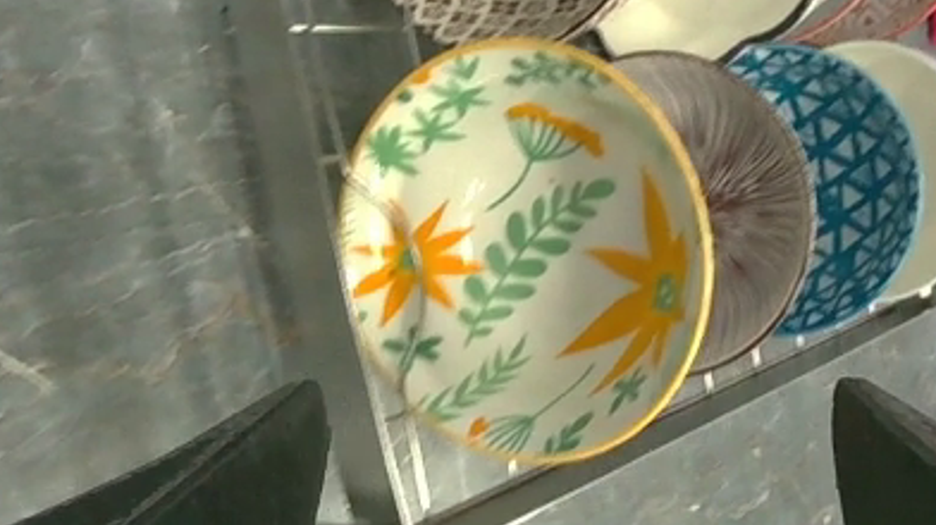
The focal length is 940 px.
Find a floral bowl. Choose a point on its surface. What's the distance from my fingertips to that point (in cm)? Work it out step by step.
Where the fingertips would meet: at (574, 398), depth ≈ 14.9 cm
Floral bowl: at (531, 244), depth ≈ 29.4 cm
Ahead = object depth - fingertip depth = 29.4 - 14.9 = 14.5 cm
Right of the fingertips ≈ -1.6 cm
Down from the fingertips ≈ -3.0 cm
Total distance = √(ahead² + right² + down²) = √(14.5² + (-1.6)² + (-3.0)²) = 14.9 cm
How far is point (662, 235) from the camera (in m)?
0.274
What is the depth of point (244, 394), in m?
0.303
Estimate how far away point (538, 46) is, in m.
0.259
